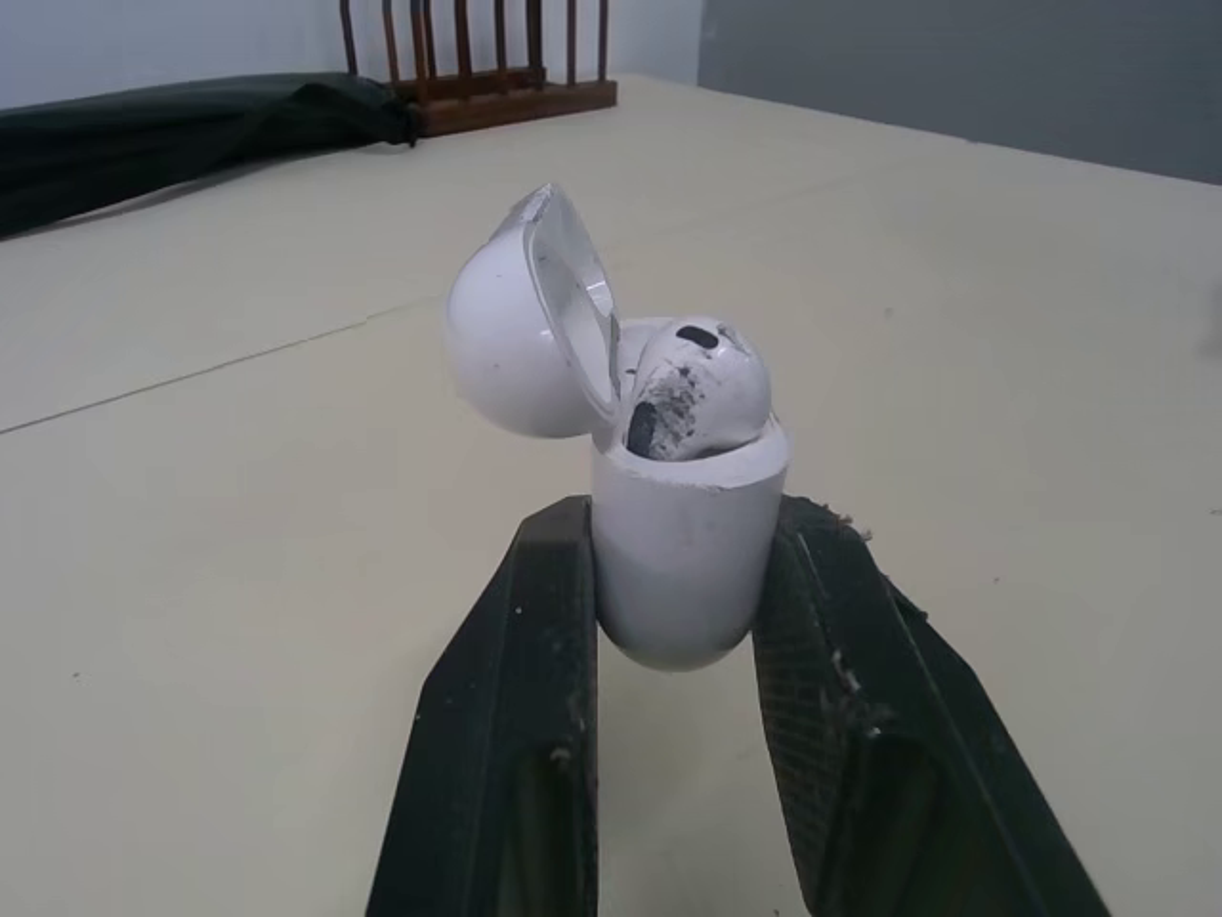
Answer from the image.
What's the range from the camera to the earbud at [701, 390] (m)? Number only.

0.071

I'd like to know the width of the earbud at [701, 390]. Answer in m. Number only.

0.014

